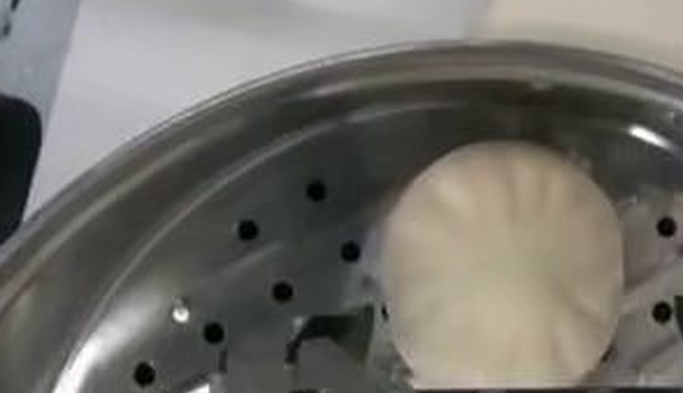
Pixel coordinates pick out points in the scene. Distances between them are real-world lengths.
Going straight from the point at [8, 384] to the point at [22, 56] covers 79.4 cm.
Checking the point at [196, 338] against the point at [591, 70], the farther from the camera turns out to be the point at [196, 338].
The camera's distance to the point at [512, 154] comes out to 20.9 cm.
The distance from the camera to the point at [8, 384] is 23.3 cm.
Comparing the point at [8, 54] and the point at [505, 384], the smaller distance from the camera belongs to the point at [505, 384].
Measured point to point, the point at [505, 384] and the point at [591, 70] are 8.3 cm apart.
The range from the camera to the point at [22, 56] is 95.0 cm.
